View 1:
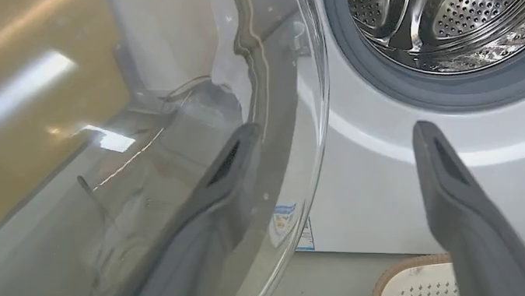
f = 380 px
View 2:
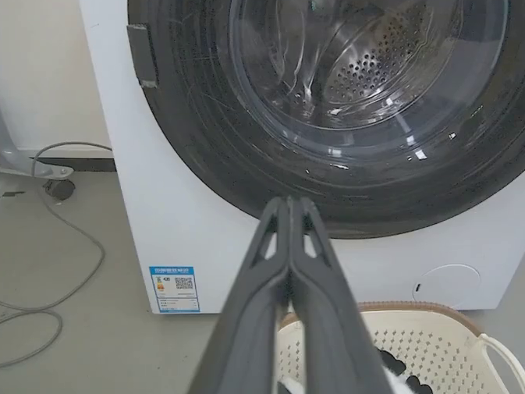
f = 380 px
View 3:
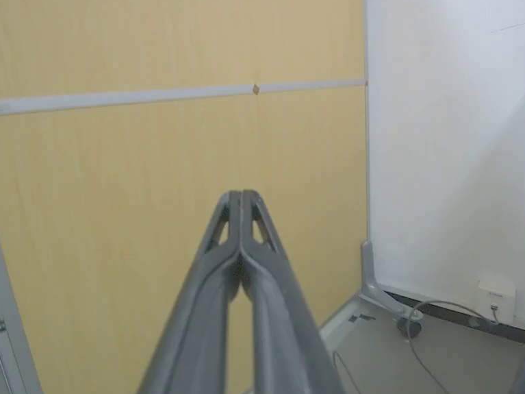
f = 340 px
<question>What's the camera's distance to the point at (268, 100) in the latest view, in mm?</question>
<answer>746 millimeters</answer>
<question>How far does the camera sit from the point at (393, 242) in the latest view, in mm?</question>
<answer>1154 millimeters</answer>
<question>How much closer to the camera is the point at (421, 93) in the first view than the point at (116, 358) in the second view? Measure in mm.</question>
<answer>182 millimeters</answer>
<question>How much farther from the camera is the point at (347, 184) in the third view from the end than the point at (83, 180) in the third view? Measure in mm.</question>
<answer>97 millimeters</answer>
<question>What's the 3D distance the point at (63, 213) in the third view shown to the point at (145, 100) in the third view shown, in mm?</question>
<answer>216 millimeters</answer>
